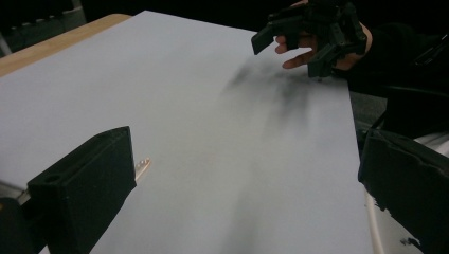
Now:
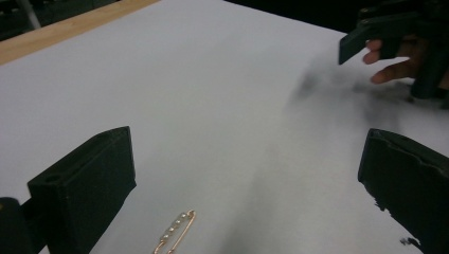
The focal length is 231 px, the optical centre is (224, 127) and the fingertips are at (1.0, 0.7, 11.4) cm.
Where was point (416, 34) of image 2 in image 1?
[305, 30]
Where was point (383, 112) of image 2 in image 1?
[297, 91]
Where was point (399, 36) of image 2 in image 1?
[295, 32]
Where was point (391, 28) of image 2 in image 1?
[288, 27]
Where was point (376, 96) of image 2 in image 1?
[294, 80]
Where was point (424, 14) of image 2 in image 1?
[305, 17]
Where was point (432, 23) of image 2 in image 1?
[310, 24]
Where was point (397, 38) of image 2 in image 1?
[294, 34]
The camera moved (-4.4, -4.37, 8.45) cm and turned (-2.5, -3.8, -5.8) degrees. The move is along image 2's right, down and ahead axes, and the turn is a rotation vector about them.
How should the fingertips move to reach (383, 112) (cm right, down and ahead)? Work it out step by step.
In image 1: (297, 91)
Lens distortion: small
Without the rotation = (297, 91) rotated by (2.5, 3.8, 5.8) degrees = (319, 88)
Disparity in x = 319 - 383 = -64 px
Pixels from centre = 319 - 224 = 95 px
Depth = (focal length * move right - pixels from centre * move ahead) / disparity = (231 * (-4.4) - 95 * 8.45) / (-64) = (-1016.4 - 802.75) / (-64) = -1819.15 / (-64) = 28.4 cm
Right of the camera ~ 19.8 cm
Down from the camera ~ -1.8 cm
From the fingertips = (right, down, depth) - fingertips = (19.8, -1.8, 28.4) - (1.0, 0.7, 11.4) = (18.8, -2.5, 17.0) cm
Between the fingers? no
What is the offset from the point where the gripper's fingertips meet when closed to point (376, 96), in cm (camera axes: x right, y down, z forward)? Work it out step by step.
In image 1: (294, 80)
Lens distortion: small
Without the rotation = (294, 80) rotated by (2.5, 3.8, 5.8) degrees = (317, 77)
Disparity in x = 317 - 376 = -59 px
Pixels from centre = 317 - 224 = 93 px
Depth = (focal length * move right - pixels from centre * move ahead) / disparity = (231 * (-4.4) - 93 * 8.45) / (-59) = (-1016.4 - 785.85) / (-59) = -1802.25 / (-59) = 30.5 cm
Right of the camera ~ 20.3 cm
Down from the camera ~ -4.1 cm
From the fingertips = (right, down, depth) - fingertips = (20.3, -4.1, 30.5) - (1.0, 0.7, 11.4) = (19.3, -4.8, 19.1) cm
Between the fingers? no
